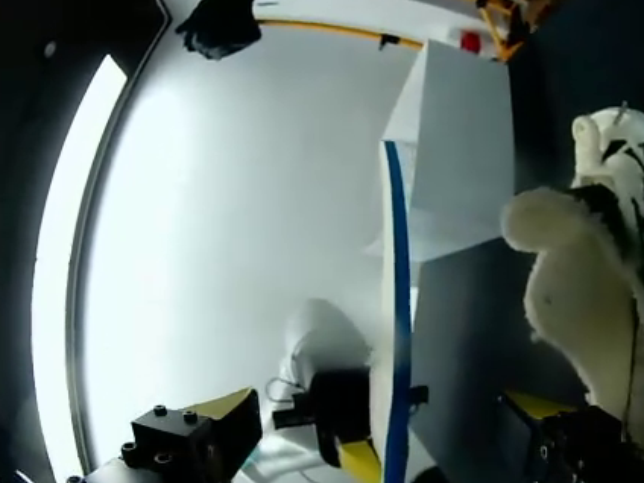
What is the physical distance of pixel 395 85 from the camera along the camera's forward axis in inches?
68.02

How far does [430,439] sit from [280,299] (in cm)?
118.1

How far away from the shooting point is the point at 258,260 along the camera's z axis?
1608mm

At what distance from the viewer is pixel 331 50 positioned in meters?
1.769

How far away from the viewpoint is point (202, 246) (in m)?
1.620

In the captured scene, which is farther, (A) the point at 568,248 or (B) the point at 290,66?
(B) the point at 290,66

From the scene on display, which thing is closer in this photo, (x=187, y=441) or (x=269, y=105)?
(x=187, y=441)

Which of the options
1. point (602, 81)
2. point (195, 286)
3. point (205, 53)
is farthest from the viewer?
point (195, 286)

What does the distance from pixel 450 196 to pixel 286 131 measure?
1487 mm

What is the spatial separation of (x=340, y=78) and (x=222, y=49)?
2.458ft

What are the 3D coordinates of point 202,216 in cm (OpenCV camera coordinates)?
(-63.9, -14.5, 164.0)

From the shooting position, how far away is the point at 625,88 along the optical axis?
165 mm

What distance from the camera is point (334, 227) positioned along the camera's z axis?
5.325ft

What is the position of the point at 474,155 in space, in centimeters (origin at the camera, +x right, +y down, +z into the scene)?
(18.8, -11.5, 36.8)

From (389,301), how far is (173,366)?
1.787m

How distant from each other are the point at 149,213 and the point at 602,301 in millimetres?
1923

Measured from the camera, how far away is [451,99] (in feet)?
1.252

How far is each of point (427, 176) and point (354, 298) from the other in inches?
49.87

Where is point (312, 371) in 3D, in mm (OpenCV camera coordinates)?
(-12, 117, 276)

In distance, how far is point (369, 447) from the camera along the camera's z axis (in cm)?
17.3

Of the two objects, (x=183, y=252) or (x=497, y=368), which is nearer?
(x=497, y=368)

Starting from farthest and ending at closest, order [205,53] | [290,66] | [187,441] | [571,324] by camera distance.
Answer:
1. [290,66]
2. [205,53]
3. [571,324]
4. [187,441]

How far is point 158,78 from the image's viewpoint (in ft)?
5.834
